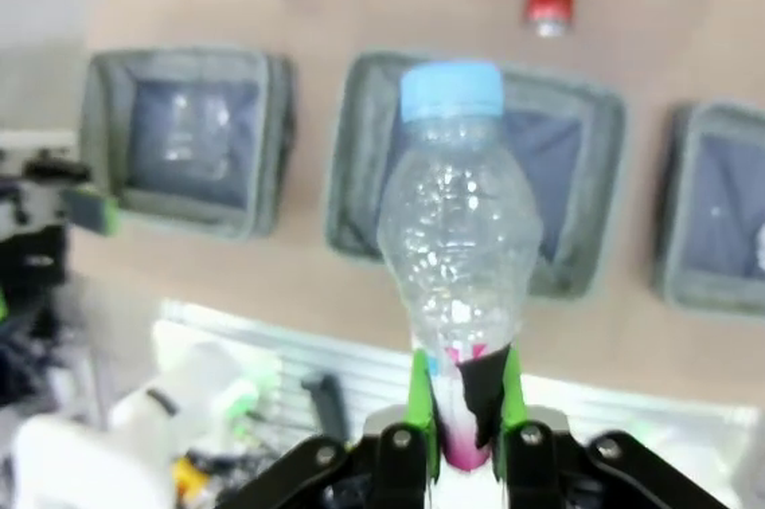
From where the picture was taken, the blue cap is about 13 centimeters away.
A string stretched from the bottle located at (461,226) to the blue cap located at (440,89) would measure 4 centimeters.
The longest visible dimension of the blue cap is 3 centimeters.
